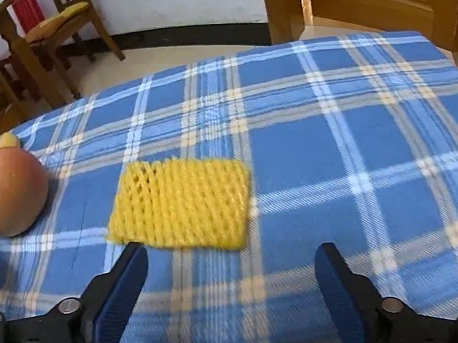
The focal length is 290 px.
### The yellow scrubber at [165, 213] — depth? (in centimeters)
about 16.0 centimeters

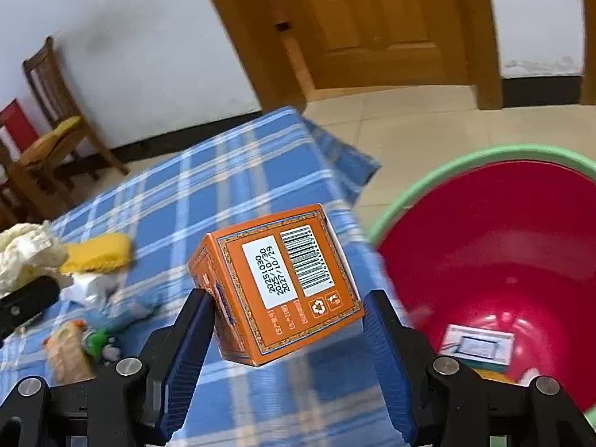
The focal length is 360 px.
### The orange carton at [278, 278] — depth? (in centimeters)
about 10.8 centimeters

